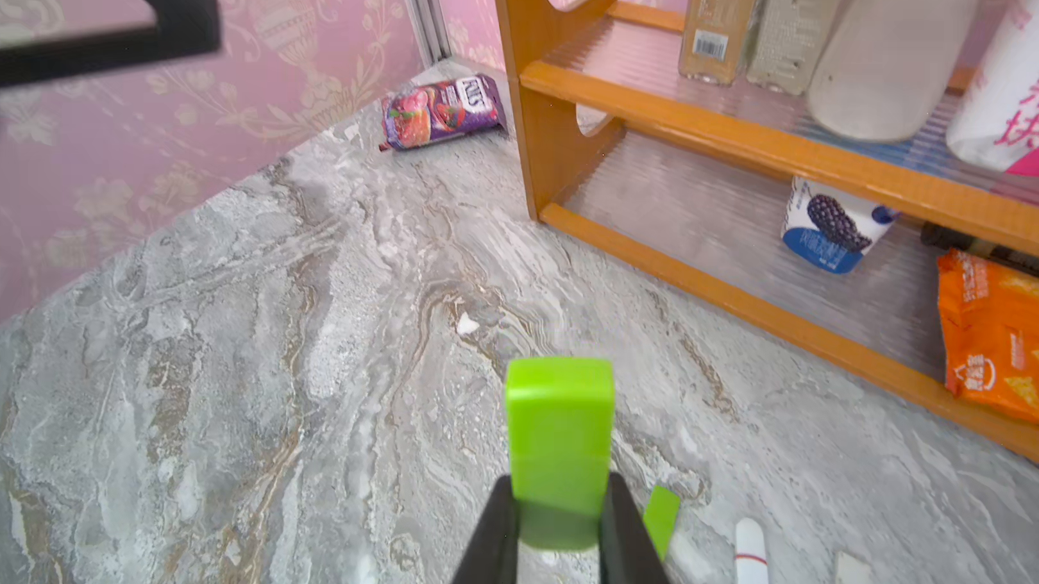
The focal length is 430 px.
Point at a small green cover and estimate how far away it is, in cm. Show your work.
Position in the image: (560, 391)
Edge pixels: (510, 453), (610, 453)
Size in pixels = 610 - 510 = 100 px
Physical size ≈ 1.8 cm
Depth = focal length · physical size / size in pixels = 430 · 1.8 / 100 = 7.7 cm
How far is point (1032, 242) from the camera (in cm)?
20.0
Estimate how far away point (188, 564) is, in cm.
27.9
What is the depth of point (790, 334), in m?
0.327
